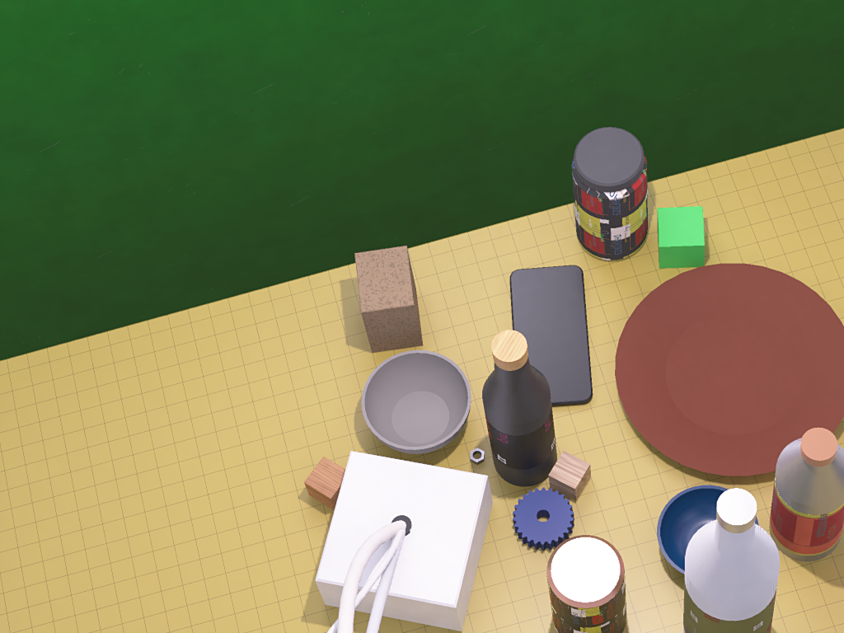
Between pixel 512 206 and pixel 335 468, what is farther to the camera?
pixel 512 206

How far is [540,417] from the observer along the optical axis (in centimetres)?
180.6

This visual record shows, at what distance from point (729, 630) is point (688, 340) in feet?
1.160

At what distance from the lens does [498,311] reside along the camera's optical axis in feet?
6.596

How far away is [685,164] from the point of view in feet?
8.448

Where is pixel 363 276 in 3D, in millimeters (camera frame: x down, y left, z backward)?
(-38, 55, -1946)

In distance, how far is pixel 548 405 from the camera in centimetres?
181.1

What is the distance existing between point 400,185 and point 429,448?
0.613 metres

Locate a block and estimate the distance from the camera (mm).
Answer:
(681, 236), 1979 mm

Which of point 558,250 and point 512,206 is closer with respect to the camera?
point 558,250

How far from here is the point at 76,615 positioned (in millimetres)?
1908

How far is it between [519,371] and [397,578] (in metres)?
0.225

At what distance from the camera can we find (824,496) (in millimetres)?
1741

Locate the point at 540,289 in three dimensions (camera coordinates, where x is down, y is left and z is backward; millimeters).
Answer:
(-26, -115, -2008)

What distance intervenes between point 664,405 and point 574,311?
13.1cm

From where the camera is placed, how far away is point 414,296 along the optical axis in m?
1.958

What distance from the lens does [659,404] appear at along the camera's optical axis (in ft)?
6.356
